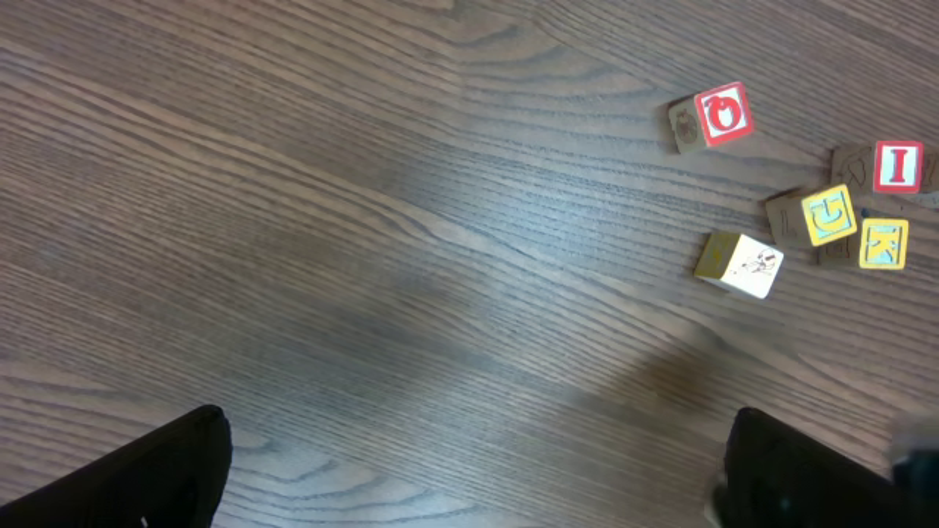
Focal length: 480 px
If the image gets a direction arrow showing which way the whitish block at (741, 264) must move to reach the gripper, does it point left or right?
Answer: left
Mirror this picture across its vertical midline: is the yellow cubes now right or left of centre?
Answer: left
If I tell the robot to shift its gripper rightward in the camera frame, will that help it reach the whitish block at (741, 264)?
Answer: yes
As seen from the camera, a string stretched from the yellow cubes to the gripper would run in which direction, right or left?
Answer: left
